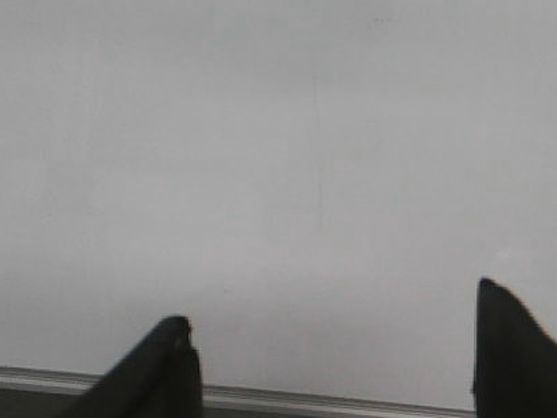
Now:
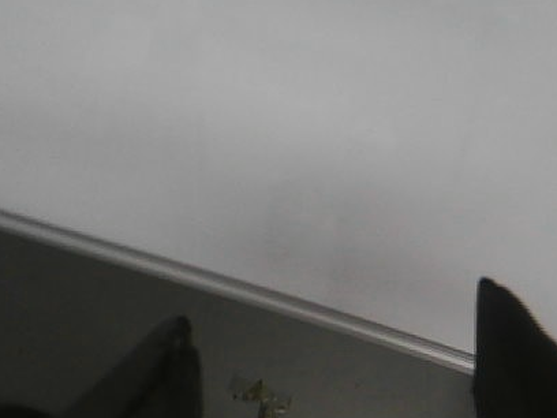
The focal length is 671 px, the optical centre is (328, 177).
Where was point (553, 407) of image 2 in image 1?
on the gripper
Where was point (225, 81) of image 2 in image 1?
[87, 177]
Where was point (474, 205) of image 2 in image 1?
[339, 249]
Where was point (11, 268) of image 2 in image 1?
out of view
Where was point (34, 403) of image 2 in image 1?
out of view
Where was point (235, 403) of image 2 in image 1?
out of view
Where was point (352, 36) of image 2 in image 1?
[193, 114]
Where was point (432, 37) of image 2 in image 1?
[261, 103]
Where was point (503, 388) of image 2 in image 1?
on the gripper
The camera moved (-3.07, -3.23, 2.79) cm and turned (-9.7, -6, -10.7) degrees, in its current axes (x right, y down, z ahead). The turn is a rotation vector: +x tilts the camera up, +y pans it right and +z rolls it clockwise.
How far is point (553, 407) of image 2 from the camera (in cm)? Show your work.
Match in image 1: it moves with the camera, so can't triangulate
Estimated depth ≈ 8.2 cm
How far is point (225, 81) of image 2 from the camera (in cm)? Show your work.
Match in image 1: (87, 177)
Lens distortion: small
With the camera's turn undone = (87, 177) rotated by (9.7, 6, 10.7) degrees = (174, 27)
Parallax in y = 27 − 81 = -54 px
Pixels from centre = 27 − 177 = -150 px
Depth = (focal length × move down − pixels from centre × move ahead) ÷ parallax = (671 × (-3.23) − (-150) × 2.79) ÷ (-54) = (-2167.33 − (-418.5)) ÷ (-54) = -1748.83 ÷ (-54) = 32.4 cm
